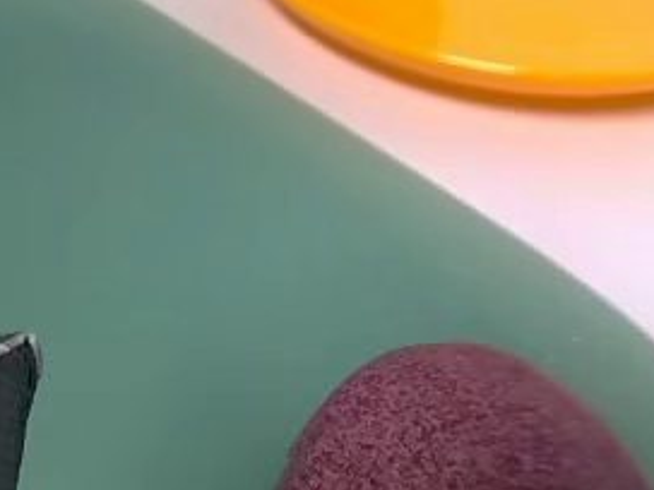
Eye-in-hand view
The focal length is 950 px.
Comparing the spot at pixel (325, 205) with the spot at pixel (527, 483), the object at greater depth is the spot at pixel (325, 205).
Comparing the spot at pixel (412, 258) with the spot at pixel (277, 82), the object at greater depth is the spot at pixel (277, 82).
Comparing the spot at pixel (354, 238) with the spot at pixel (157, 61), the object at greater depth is the spot at pixel (157, 61).
